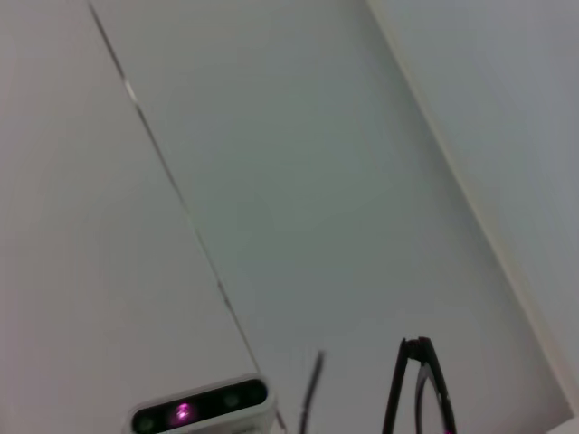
Input: Depth estimate for the spot at pixel (70, 388), please.
1. 67cm 2. 42cm 3. 107cm
Output: 1. 67cm
Input: How far away does the spot at pixel (117, 411) sit from the point where this was shot?
1. 32cm 2. 143cm 3. 15cm 4. 67cm
Output: 4. 67cm
Input: how far the spot at pixel (435, 339) from the spot at pixel (117, 411)
1. 86cm 2. 42cm 3. 60cm 4. 30cm
Output: 2. 42cm
